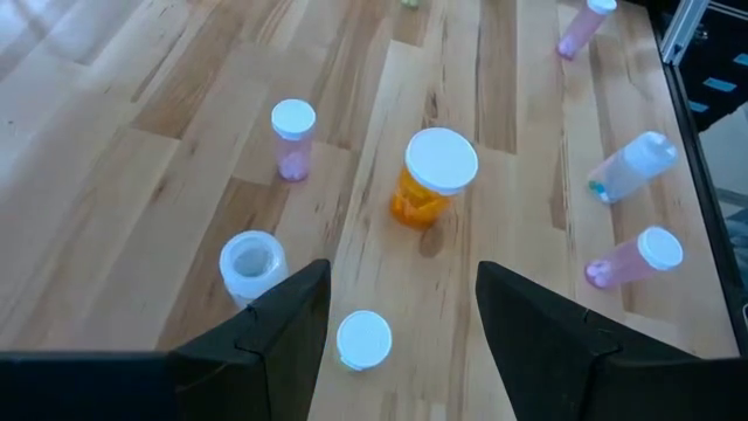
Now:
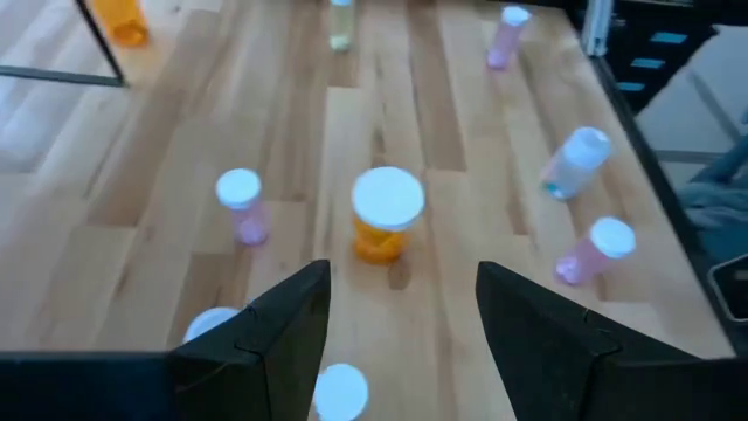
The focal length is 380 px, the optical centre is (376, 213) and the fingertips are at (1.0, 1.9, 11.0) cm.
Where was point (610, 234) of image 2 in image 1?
[658, 244]
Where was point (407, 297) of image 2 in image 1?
[435, 265]
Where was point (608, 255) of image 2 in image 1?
[651, 265]
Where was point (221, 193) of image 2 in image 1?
[275, 120]
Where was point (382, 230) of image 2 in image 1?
[427, 192]
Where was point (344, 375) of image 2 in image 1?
[369, 322]
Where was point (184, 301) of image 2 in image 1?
[217, 221]
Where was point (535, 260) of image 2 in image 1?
[569, 256]
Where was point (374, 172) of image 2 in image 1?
[432, 131]
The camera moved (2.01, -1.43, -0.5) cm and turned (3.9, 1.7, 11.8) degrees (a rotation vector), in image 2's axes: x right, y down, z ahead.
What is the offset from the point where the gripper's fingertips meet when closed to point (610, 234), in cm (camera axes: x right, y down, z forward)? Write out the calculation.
Same point in image 1: (658, 244)
Lens distortion: small
Corrected for the turn = (658, 244) rotated by (-3.9, -1.7, -11.8) degrees = (645, 213)
Disparity in x = 645 - 610 = 35 px
Pixels from centre = 645 - 376 = 269 px
Depth = (focal length * move right - pixels from centre * move ahead) / disparity = (380 * 2.01 - 269 * (-0.5)) / 35 = (763.8 - (-134.5)) / 35 = 898.3 / 35 = 25.7 cm
Right of the camera: about 16.0 cm
Down from the camera: about 1.4 cm
Offset = (right, down, depth) - fingertips = (16.0, 1.4, 25.7) - (1.0, 1.9, 11.0) = (15.0, -0.5, 14.7) cm
If I closed now, would that point be between the fingertips? no
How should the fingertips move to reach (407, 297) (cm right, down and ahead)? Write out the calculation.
Same point in image 1: (435, 265)
Lens distortion: small
Corrected for the turn = (435, 265) rotated by (-3.9, -1.7, -11.8) degrees = (436, 279)
Disparity in x = 436 - 407 = 29 px
Pixels from centre = 436 - 376 = 60 px
Depth = (focal length * move right - pixels from centre * move ahead) / disparity = (380 * 2.01 - 60 * (-0.5)) / 29 = (763.8 - (-30)) / 29 = 793.8 / 29 = 27.4 cm
Right of the camera = (x - centre x) * depth / focal length = (407 - 376) * 27.4 / 380 = 2.2 cm
Down from the camera = (y - centre y) * depth / focal length = (297 - 213) * 27.4 / 380 = 6.1 cm
Offset = (right, down, depth) - fingertips = (2.2, 6.1, 27.4) - (1.0, 1.9, 11.0) = (1.2, 4.2, 16.4) cm
If I closed now, would that point be between the fingertips? no
